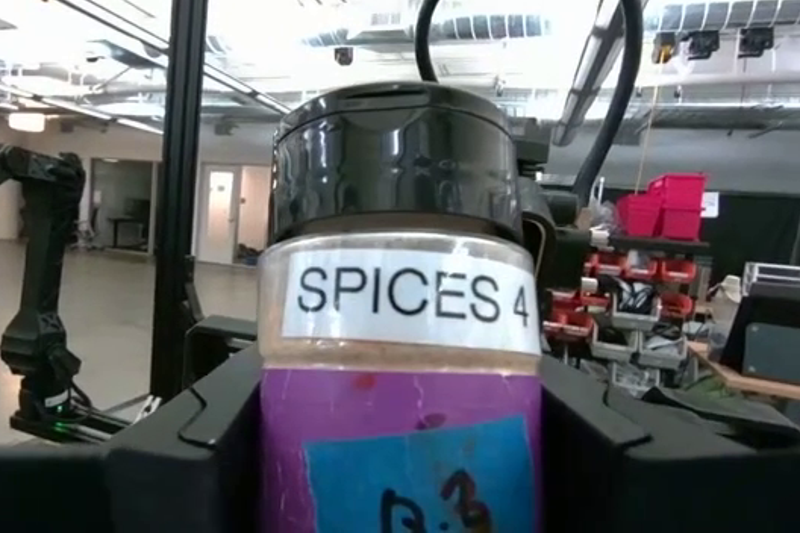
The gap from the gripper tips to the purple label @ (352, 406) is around 4.9 centimeters.
